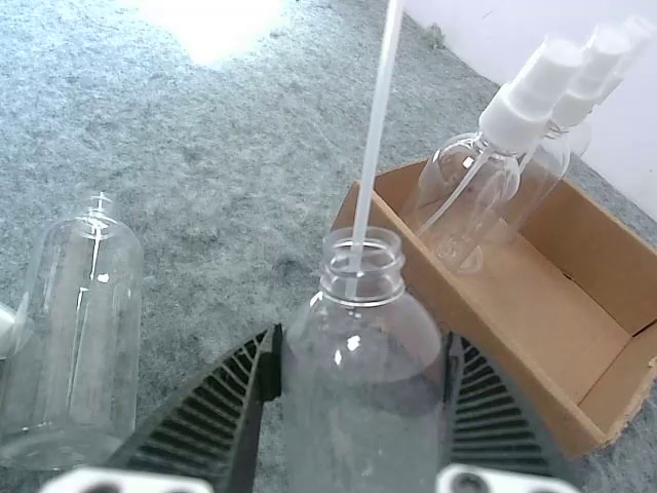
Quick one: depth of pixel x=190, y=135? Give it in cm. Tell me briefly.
Pixel x=190, y=135 sits 30.3 cm from the camera.
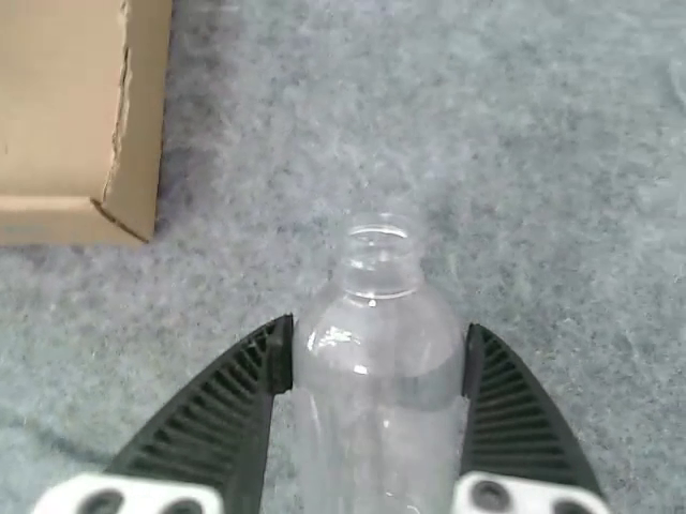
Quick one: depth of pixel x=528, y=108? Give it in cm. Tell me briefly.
Pixel x=528, y=108 sits 23.5 cm from the camera.
